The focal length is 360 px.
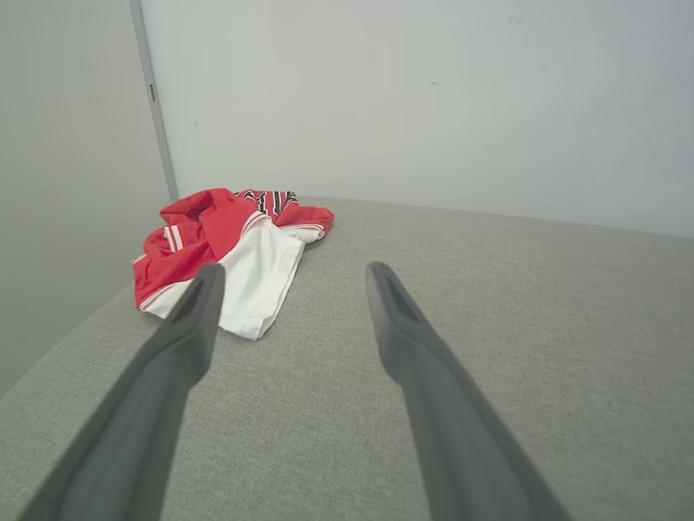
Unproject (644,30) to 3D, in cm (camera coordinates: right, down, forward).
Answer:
(42.1, -32.5, 50.9)

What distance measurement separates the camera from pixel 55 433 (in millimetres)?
233

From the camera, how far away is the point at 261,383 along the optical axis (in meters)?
0.255

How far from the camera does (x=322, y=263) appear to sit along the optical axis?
0.379 m

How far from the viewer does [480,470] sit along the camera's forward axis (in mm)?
57

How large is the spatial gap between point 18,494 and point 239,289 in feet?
0.688

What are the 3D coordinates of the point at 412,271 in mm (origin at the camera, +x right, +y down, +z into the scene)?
(65, 11, 365)

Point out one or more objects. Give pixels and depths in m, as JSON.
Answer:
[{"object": "shirt", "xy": [207, 222], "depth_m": 0.379}]

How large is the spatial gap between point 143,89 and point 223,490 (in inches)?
31.83

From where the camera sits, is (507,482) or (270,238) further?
(270,238)

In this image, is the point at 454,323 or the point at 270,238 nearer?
the point at 454,323

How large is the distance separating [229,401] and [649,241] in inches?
19.17

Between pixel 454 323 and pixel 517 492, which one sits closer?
pixel 517 492

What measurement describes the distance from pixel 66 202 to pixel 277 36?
1.633 feet

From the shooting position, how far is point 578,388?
0.251 metres

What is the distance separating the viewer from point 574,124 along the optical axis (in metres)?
0.586

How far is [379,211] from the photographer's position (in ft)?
1.668

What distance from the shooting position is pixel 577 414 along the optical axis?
237 millimetres
